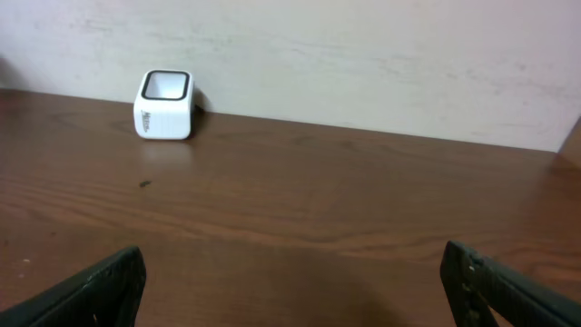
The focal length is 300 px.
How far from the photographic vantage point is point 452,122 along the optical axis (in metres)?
0.57

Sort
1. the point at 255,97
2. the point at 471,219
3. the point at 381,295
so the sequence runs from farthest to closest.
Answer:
the point at 255,97, the point at 471,219, the point at 381,295

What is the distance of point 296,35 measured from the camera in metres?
0.51

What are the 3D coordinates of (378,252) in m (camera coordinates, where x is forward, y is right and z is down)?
(0.325, 0.100, 0.099)

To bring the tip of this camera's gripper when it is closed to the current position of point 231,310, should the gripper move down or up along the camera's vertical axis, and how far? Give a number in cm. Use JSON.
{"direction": "down", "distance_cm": 9.2}

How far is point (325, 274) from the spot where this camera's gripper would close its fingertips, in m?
0.22

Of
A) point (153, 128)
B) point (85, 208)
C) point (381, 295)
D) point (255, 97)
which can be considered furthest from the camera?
point (255, 97)

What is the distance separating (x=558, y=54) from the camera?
495mm

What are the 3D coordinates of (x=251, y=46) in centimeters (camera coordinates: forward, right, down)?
(52.8, -6.5, -20.8)

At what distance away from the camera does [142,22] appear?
1.710 feet

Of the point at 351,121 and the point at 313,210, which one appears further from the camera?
the point at 351,121

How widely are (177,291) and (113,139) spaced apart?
0.32 metres

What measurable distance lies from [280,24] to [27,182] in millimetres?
432

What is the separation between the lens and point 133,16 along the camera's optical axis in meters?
0.52

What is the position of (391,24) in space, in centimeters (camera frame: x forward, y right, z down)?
(49.1, 17.4, -23.2)

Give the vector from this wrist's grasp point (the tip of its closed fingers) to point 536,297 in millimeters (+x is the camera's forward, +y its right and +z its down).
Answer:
(-34, 52, -7)

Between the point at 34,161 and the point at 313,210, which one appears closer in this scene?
the point at 313,210

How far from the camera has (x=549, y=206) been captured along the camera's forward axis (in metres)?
0.43

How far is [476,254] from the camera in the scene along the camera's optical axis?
0.08 meters

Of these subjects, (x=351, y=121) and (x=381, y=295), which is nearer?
(x=381, y=295)

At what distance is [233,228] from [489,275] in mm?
289

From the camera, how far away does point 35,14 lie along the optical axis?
0.53 meters

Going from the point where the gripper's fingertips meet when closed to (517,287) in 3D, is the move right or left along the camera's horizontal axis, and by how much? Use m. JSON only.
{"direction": "right", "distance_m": 0.051}

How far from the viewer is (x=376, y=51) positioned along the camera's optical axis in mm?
515

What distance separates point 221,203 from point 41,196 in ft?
0.70

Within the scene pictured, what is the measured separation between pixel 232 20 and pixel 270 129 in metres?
0.20

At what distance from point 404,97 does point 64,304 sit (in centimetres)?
57.9
